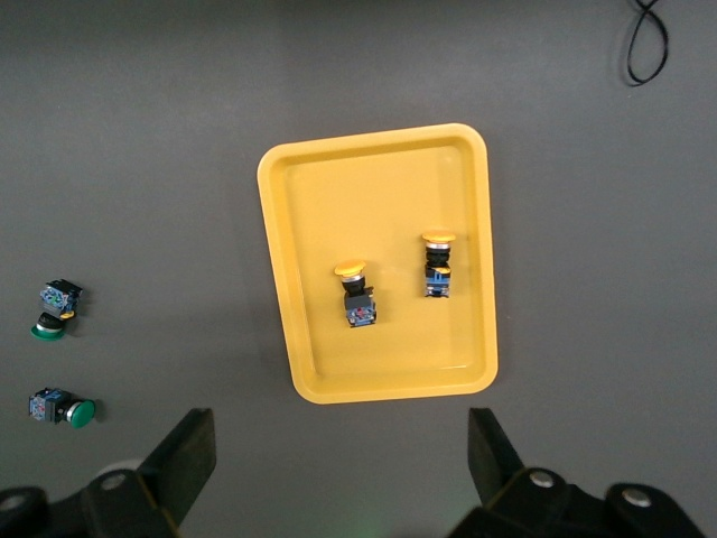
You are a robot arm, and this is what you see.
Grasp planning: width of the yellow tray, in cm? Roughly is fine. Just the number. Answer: 26
